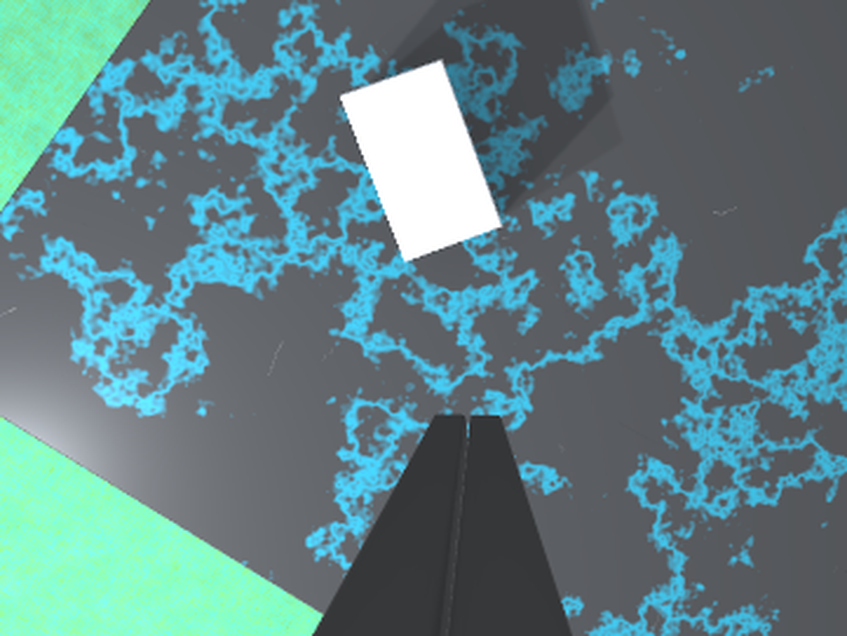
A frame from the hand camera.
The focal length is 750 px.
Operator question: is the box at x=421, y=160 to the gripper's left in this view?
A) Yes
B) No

A

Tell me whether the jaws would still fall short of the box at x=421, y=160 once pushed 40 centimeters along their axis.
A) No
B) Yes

A

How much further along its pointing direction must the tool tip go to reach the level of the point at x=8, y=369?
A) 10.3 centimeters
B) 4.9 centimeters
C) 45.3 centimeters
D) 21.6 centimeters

D

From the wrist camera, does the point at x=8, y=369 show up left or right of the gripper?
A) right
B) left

B

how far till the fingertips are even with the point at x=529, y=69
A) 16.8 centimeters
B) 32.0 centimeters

B

